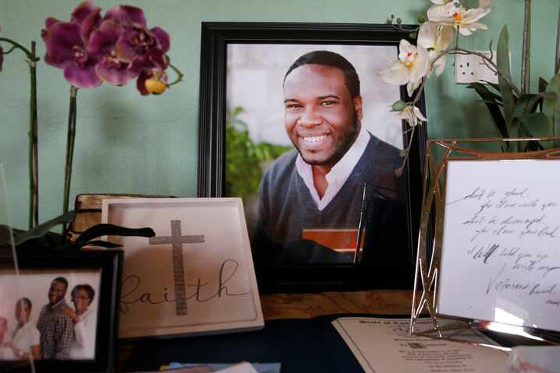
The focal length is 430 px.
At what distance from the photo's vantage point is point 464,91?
1.07m

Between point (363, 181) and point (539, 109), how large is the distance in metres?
0.42

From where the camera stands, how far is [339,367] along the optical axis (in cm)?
62

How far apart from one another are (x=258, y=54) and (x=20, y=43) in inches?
21.6

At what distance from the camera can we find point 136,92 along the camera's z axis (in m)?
1.00

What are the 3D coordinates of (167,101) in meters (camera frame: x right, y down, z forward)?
(-0.27, -0.20, 1.01)

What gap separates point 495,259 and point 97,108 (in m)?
0.88

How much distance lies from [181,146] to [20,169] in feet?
1.21

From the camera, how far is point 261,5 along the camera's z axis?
1024mm

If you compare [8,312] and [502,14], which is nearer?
[8,312]

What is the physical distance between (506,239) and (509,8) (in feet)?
2.34

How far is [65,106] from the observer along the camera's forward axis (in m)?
0.98

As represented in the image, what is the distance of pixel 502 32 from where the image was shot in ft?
2.79

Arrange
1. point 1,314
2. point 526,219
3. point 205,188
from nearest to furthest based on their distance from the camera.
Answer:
1. point 1,314
2. point 526,219
3. point 205,188

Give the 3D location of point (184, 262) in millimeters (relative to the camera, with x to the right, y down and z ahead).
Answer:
(-168, 134, 757)

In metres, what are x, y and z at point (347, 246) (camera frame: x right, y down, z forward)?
(0.15, 0.13, 0.96)

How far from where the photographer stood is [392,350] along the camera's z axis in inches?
26.4

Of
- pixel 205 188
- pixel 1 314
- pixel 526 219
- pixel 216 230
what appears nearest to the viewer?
pixel 1 314

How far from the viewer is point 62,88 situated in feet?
3.24

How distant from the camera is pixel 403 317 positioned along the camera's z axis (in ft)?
2.69

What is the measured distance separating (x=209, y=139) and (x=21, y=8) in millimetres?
532

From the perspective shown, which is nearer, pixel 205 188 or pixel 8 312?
pixel 8 312

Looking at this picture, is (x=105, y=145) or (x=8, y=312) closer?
(x=8, y=312)
